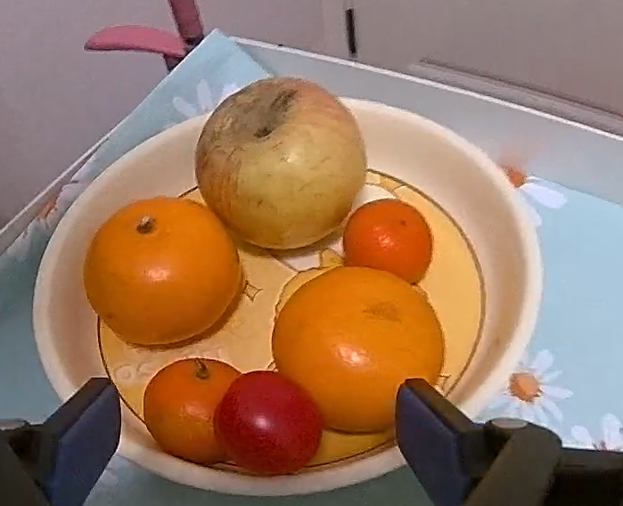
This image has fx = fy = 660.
<question>What's the z-distance of the surface at x=346, y=503 from the camera? I need it in cm.</question>
<answer>Around 22.0 cm.</answer>
<question>What depth does the camera see the surface at x=211, y=365 at? I need it in cm.</question>
<answer>Around 22.2 cm.</answer>
<question>The surface at x=232, y=347 — depth? I need it in cm.</question>
<answer>Around 26.2 cm.</answer>
